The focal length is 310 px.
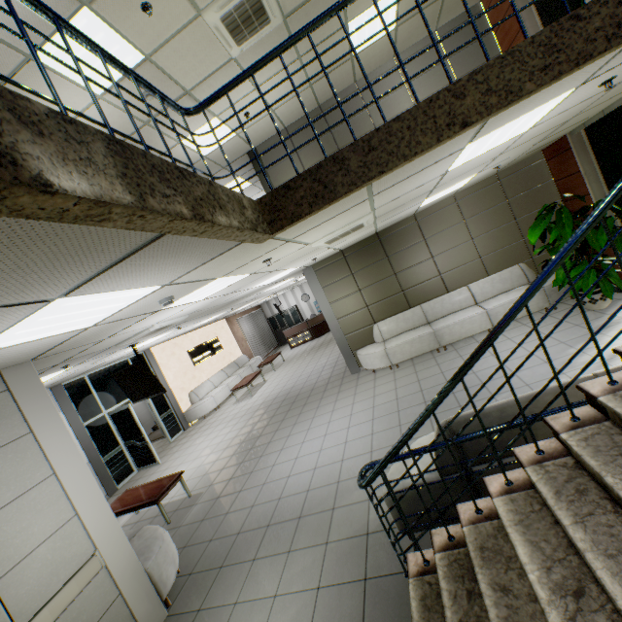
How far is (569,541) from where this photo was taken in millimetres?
1820

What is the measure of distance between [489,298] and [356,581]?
6.70m

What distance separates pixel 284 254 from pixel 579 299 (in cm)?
323

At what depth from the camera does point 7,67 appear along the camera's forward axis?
387 centimetres

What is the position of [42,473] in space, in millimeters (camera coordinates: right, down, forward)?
(-2697, 1634, 3121)

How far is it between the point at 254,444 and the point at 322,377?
3338 millimetres

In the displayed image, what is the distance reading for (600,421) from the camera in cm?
209

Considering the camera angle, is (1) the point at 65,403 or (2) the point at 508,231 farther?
(1) the point at 65,403

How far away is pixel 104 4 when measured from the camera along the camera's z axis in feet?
12.1

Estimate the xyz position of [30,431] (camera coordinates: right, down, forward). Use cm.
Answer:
(-286, 123, 318)

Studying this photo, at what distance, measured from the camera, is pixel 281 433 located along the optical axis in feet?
23.4

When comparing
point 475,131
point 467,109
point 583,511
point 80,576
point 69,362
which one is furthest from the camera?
point 69,362

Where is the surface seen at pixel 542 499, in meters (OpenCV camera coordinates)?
(1.59, 1.29, 2.13)

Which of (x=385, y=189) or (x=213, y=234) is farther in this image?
(x=385, y=189)

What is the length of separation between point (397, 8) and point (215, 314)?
8.58m

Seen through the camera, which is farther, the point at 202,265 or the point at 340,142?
the point at 340,142

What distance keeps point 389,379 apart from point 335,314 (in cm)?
236

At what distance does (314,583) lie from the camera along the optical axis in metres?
3.13

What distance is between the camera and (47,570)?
9.40 ft

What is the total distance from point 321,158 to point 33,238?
7.97 meters

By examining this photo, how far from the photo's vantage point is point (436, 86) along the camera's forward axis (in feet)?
23.9

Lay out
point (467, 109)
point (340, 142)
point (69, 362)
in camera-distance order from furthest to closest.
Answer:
1. point (340, 142)
2. point (69, 362)
3. point (467, 109)

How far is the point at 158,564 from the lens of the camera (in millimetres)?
3754
